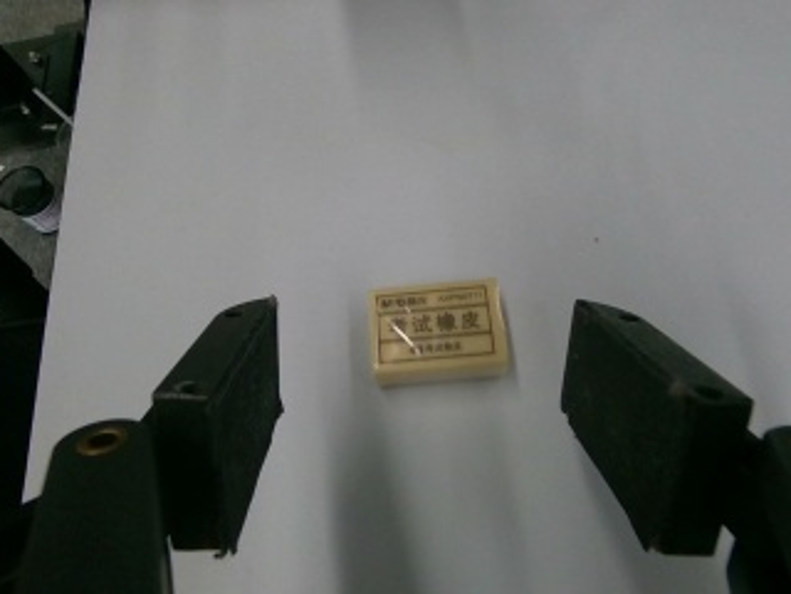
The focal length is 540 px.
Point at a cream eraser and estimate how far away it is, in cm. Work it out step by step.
Position in the image: (438, 322)
Edge pixels: (371, 338), (502, 325)
Apparent size = √((502 − 371)² + (338 − 325)²) = 132 px
True size ≈ 3.2 cm
Distance from the camera = focal length × true size / apparent size = 540 × 3.2 / 132 = 13.1 cm
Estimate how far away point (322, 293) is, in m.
0.152
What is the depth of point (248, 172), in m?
0.172
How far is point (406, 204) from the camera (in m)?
0.160
